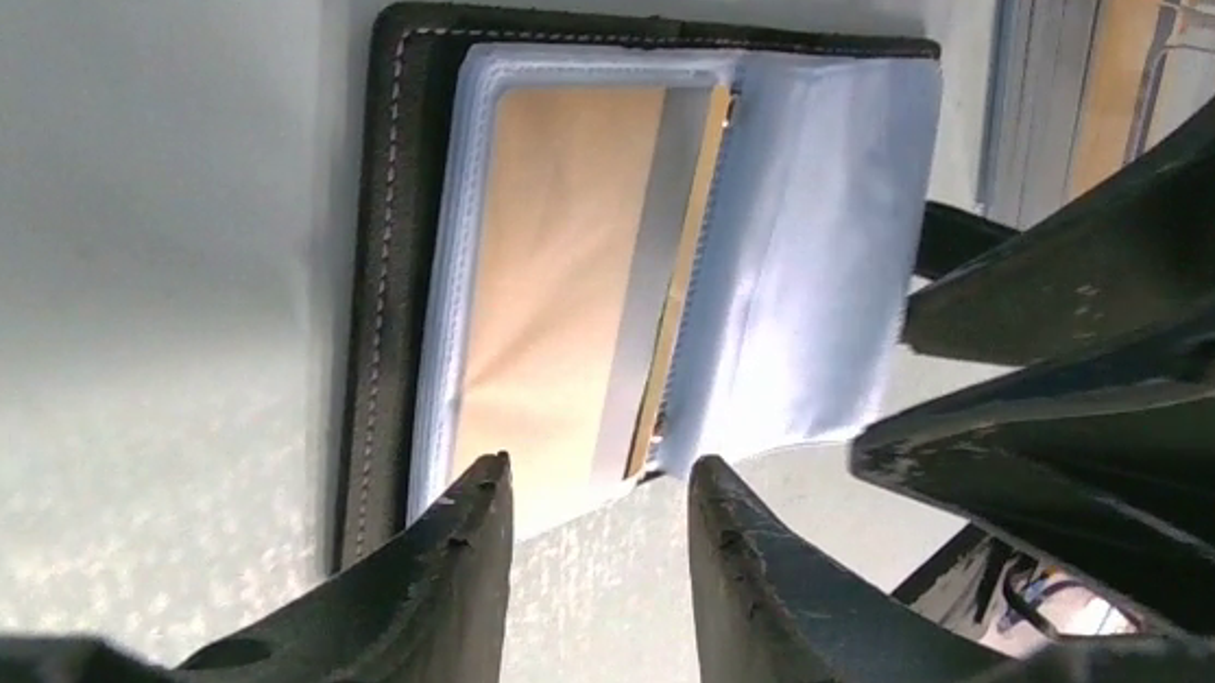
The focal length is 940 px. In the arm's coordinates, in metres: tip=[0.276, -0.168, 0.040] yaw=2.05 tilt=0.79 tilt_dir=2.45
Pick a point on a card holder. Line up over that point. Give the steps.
Card holder: at (426, 33)
Where the gripper would land: (498, 406)
Gap right in the image ≈ -0.004 m
Gap up in the image ≈ 0.063 m
Image right, in the arm's axes = (cos(yaw), sin(yaw)) = (cos(2.05), sin(2.05)) = (-0.461, 0.887)
Image up, in the arm's axes = (-sin(yaw), cos(yaw)) = (-0.887, -0.461)
Move = gap right × image right + gap up × image up = -0.004 × (-0.461, 0.887) + 0.063 × (-0.887, -0.461) = (-0.054, -0.033) m
Goal = tip + move = (0.276, -0.168) + (-0.054, -0.033) = (0.222, -0.201) m
Length of the move = √((-0.054)² + (-0.033)²) = 0.063 m
Already lined up (within 0.02 m)? 0.063 ≥ 0.02, so no
